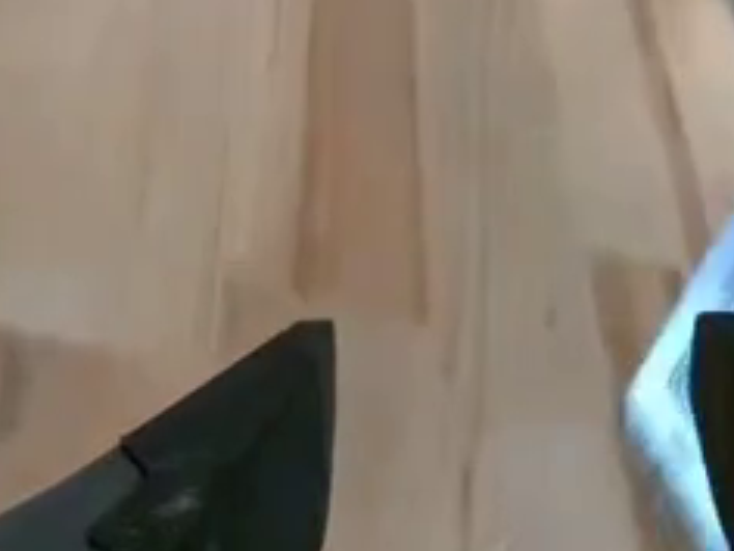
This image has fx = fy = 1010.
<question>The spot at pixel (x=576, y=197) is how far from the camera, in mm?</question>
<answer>254 millimetres.</answer>
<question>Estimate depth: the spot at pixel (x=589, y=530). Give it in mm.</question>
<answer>200 millimetres.</answer>
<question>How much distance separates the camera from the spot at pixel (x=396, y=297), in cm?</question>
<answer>21.2 centimetres.</answer>
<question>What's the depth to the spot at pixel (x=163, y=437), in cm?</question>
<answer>7.7 centimetres.</answer>
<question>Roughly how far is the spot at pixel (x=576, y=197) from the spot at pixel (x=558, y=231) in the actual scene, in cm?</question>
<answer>1.6 centimetres.</answer>
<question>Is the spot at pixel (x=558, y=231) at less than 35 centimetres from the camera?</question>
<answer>Yep.</answer>
